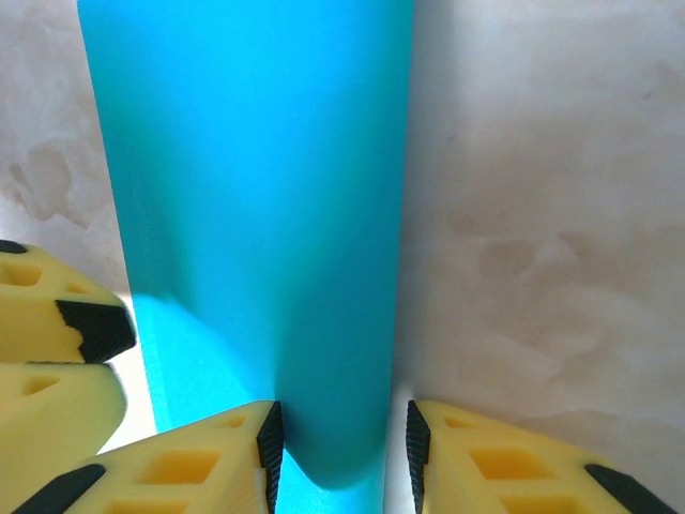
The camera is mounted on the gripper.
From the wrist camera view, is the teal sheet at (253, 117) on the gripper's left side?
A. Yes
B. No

A.

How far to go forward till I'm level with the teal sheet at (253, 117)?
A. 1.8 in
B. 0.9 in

B.

